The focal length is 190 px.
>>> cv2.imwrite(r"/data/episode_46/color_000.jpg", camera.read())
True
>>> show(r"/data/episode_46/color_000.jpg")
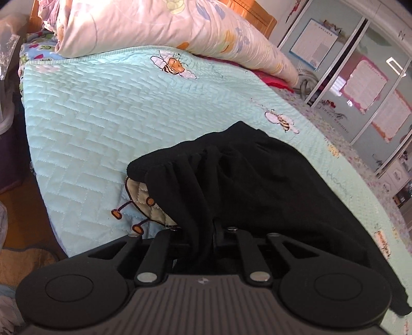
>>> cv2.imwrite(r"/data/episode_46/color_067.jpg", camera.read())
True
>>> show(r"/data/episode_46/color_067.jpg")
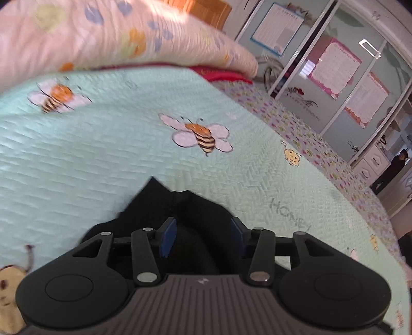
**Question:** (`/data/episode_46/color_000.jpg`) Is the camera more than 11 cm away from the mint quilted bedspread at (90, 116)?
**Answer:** Yes

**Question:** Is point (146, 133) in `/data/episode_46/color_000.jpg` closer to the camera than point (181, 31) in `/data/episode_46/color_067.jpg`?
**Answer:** Yes

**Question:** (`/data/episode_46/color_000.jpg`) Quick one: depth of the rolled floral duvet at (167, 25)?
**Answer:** 33.2 cm

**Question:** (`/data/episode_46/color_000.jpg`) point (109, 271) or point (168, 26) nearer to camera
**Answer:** Point (109, 271)

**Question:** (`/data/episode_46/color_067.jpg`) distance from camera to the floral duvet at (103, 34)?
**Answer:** 28.7 cm

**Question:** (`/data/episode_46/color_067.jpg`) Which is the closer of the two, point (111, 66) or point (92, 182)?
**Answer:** Point (92, 182)

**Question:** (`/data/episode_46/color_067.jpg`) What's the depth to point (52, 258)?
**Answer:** 14.6 cm

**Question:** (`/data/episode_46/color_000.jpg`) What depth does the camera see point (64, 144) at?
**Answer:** 16.5 cm

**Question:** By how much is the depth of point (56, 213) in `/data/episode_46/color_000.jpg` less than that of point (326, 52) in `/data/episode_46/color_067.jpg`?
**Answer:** 130.9 cm

